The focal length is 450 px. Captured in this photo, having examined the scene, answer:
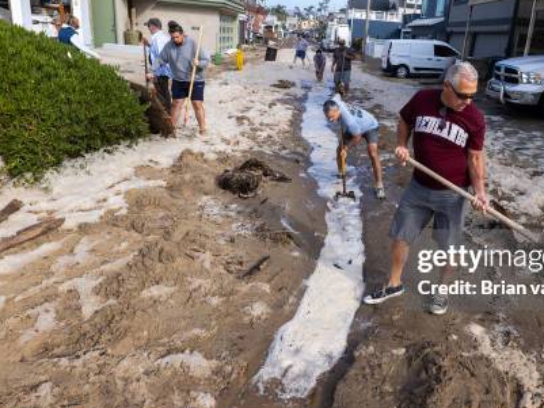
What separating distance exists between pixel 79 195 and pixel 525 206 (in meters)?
5.23

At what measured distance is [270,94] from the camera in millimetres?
12965

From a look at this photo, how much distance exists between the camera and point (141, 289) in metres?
3.66

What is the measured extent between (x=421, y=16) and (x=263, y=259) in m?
44.3

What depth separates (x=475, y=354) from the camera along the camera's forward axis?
2.91m

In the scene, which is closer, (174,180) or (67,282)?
(67,282)

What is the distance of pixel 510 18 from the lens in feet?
55.6

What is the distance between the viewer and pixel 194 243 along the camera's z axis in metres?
4.30

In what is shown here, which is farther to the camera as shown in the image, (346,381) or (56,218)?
(56,218)

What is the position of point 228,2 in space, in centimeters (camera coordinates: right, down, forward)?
(-220, -1049, 2305)

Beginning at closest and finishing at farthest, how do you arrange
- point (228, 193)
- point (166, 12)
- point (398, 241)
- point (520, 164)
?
1. point (398, 241)
2. point (228, 193)
3. point (520, 164)
4. point (166, 12)

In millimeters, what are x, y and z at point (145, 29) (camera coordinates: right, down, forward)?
(-5951, -8393, 21829)

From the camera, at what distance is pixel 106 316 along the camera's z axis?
132 inches

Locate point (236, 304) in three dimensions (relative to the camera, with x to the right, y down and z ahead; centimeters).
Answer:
(-26, 77, 356)

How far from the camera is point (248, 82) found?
1509cm

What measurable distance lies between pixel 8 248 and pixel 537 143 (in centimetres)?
872

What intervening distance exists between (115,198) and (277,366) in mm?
3015

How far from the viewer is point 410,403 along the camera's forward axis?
102 inches

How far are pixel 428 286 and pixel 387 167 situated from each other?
345 centimetres

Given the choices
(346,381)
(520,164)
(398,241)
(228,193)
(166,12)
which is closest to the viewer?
(346,381)

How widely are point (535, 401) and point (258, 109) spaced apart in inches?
355

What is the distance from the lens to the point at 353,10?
7009 cm

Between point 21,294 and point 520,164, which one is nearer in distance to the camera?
point 21,294
